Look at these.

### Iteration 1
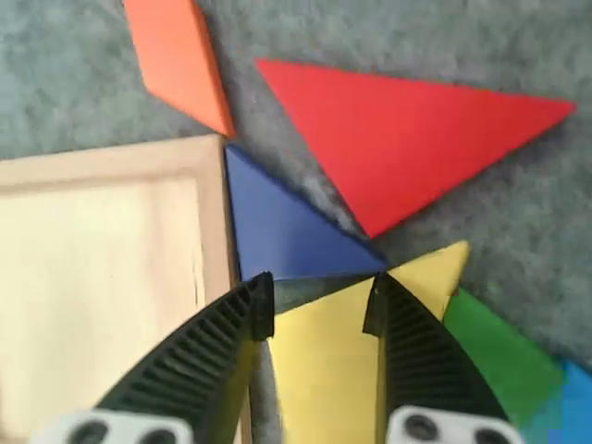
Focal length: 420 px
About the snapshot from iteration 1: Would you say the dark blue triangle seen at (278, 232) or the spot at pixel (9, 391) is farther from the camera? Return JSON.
{"answer": "spot at pixel (9, 391)"}

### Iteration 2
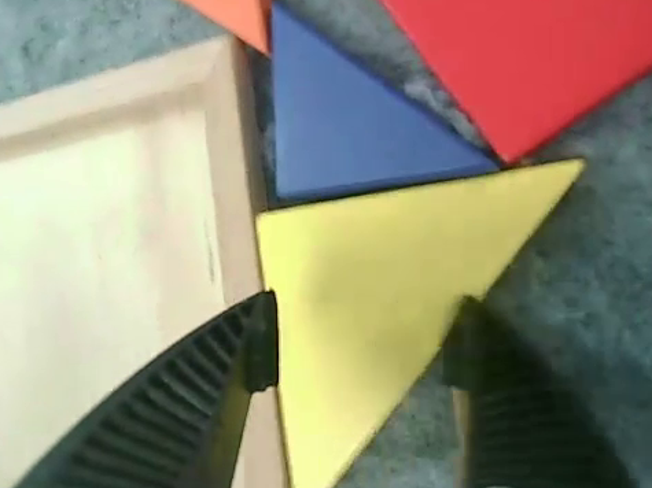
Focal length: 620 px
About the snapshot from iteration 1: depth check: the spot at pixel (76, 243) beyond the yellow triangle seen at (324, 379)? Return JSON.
{"answer": true}
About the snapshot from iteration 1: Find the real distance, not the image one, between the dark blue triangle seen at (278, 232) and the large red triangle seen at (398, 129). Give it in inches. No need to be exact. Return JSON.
{"answer_in": 2}

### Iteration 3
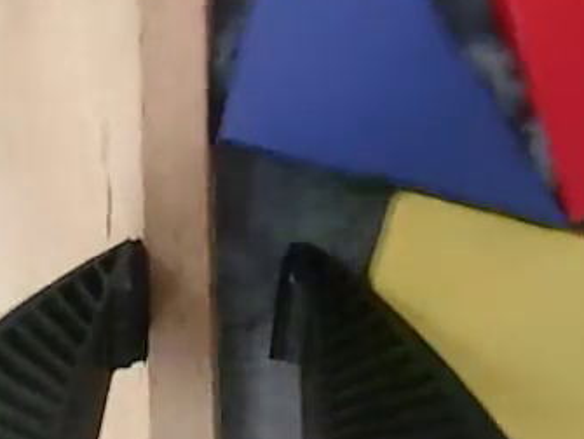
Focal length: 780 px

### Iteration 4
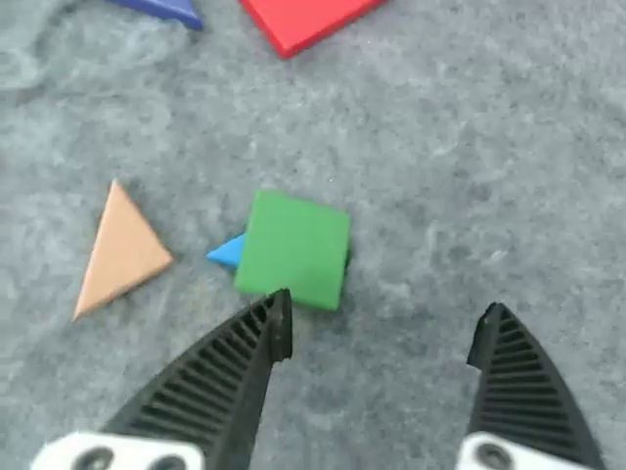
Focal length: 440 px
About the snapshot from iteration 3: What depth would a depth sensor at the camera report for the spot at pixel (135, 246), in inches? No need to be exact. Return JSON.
{"answer_in": 5}

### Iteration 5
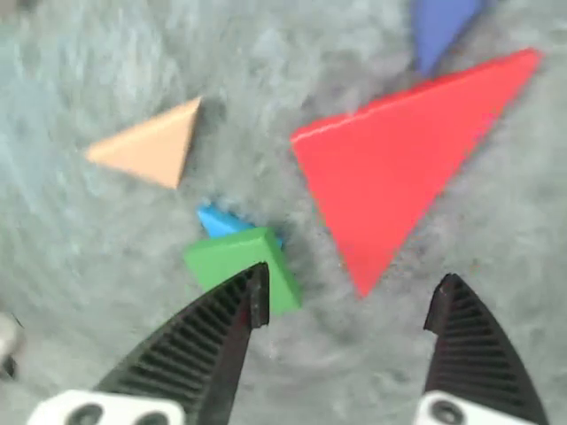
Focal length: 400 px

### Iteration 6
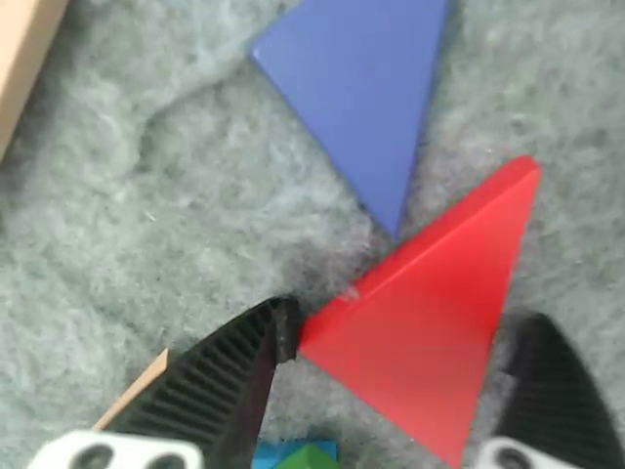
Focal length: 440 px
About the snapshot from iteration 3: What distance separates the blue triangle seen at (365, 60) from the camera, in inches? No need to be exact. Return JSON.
{"answer_in": 4}
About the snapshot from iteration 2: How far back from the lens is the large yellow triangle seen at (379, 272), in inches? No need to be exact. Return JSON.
{"answer_in": 5}
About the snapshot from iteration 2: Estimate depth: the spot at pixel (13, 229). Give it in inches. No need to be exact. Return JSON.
{"answer_in": 7}
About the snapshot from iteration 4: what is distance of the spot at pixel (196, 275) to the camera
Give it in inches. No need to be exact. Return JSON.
{"answer_in": 6}
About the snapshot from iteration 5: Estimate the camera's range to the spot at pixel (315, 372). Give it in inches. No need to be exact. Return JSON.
{"answer_in": 8}
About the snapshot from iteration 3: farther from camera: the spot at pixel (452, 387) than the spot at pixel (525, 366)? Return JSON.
{"answer": false}
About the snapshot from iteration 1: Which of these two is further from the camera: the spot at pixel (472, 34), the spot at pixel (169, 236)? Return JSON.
{"answer": "spot at pixel (169, 236)"}
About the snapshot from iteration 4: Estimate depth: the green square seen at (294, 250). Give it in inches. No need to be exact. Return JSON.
{"answer_in": 6}
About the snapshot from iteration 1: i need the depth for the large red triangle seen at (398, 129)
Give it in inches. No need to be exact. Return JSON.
{"answer_in": 5}
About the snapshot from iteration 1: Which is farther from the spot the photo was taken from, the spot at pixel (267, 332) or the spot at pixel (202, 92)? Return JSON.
{"answer": "spot at pixel (202, 92)"}
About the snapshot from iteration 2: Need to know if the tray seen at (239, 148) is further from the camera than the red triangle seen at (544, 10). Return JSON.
{"answer": true}
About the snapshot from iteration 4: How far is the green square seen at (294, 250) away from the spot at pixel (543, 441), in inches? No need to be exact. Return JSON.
{"answer_in": 4}
